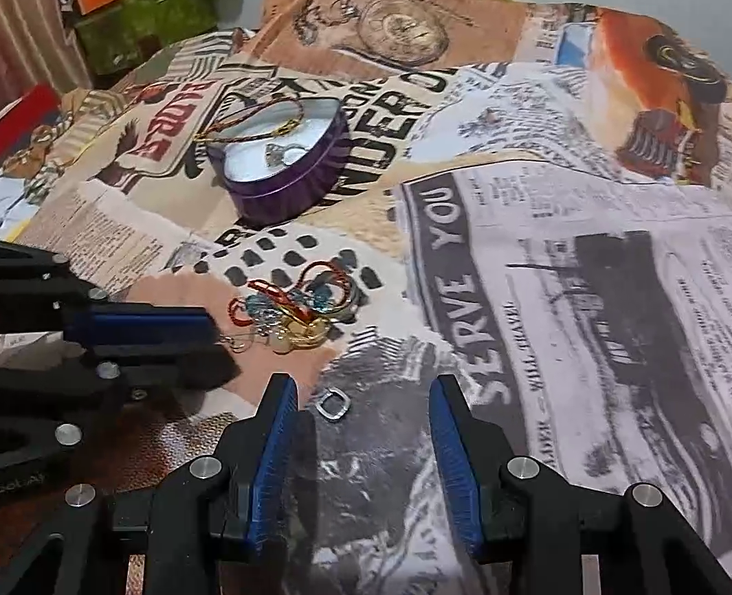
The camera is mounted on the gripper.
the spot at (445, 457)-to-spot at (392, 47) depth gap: 0.401 metres
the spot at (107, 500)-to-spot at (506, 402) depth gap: 0.073 metres
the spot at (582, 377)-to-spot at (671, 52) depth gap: 0.274 metres
